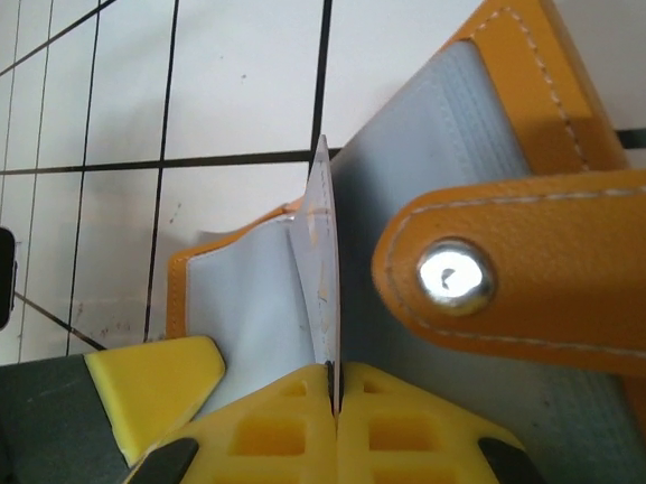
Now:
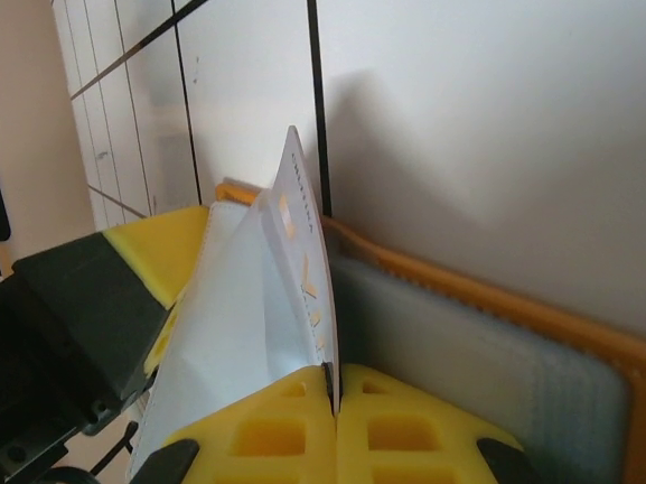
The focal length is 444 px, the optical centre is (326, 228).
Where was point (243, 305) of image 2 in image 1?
hidden
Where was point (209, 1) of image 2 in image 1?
[205, 167]
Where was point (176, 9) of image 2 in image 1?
[165, 157]
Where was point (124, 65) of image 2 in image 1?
[80, 175]
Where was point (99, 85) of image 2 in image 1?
[34, 178]
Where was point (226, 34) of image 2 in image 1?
[217, 197]
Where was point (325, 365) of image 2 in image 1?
on the gripper
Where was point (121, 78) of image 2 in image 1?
[71, 185]
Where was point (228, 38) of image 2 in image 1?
[219, 202]
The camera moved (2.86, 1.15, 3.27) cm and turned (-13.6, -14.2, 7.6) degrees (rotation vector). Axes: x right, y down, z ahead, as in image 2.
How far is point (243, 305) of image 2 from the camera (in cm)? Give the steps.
In image 1: hidden, so can't triangulate
Depth ≈ 13.6 cm
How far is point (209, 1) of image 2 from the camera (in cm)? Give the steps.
In image 1: (205, 167)
Lens distortion: small
With the camera's turn undone = (205, 167) rotated by (13.6, 14.2, -7.6) degrees = (300, 68)
Shift in x = 300 - 209 = 91 px
Pixels from centre = 300 - 326 = -26 px
Depth = (focal length · move right - pixels from centre · move ahead) / shift = (444 · 2.86 - (-26) · 3.27) / 91 = (1269.84 - (-85.02)) / 91 = 1354.86 / 91 = 14.9 cm
